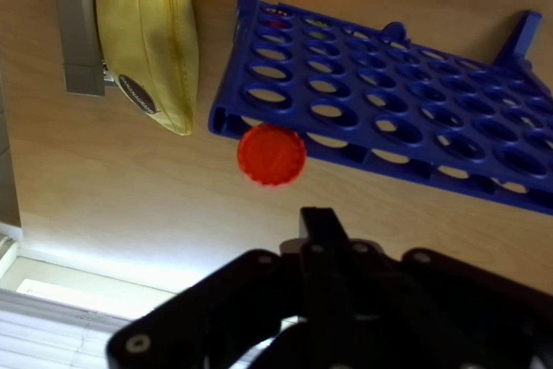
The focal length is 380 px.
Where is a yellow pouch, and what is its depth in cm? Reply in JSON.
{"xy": [148, 32], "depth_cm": 36.1}
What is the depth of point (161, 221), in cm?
58.1
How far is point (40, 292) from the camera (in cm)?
67.2
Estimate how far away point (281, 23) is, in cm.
27.9
